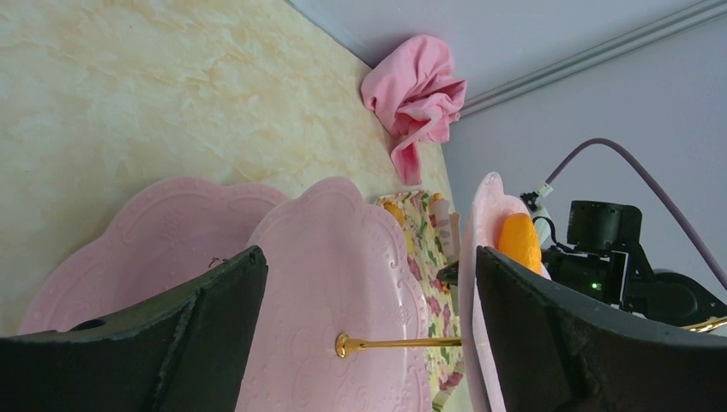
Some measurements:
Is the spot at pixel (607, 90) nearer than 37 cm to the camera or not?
no

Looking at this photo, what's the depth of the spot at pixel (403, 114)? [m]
0.584 m

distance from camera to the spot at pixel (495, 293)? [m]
0.124 m

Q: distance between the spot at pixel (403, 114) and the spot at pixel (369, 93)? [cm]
6.5 cm

